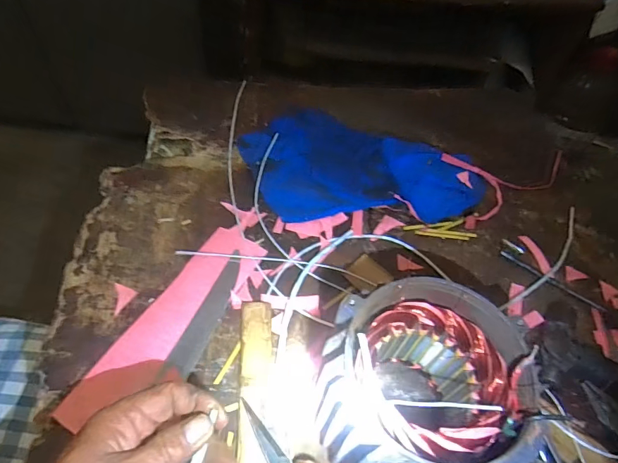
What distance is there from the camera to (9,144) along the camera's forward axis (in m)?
1.354

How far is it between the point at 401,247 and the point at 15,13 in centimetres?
138.2

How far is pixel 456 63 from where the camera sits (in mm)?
1479

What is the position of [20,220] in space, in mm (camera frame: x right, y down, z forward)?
(-882, -34, 1249)

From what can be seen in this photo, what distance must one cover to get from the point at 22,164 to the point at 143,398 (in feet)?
4.421

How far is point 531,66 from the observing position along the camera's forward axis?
139.5cm

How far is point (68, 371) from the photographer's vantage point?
1.365ft

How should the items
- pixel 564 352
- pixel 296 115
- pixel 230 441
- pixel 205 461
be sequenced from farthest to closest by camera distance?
pixel 296 115, pixel 564 352, pixel 230 441, pixel 205 461

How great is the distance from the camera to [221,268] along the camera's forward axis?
502mm

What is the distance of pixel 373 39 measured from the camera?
1594mm

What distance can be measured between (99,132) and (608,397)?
161.0 centimetres

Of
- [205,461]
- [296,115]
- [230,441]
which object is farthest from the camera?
[296,115]

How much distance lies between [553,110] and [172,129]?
54.96 inches

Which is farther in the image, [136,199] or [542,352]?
[136,199]

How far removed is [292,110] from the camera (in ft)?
2.285

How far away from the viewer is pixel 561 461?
398 mm

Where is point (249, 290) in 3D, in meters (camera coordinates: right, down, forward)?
(-0.072, 0.071, 0.490)

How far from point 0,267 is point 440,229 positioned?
1269mm

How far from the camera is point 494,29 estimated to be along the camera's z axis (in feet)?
4.481

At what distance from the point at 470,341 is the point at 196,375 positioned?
0.274 meters

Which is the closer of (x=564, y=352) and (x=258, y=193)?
(x=564, y=352)

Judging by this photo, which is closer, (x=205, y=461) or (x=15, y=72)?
(x=205, y=461)

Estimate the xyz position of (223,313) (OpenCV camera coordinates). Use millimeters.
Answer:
(-98, 94, 469)
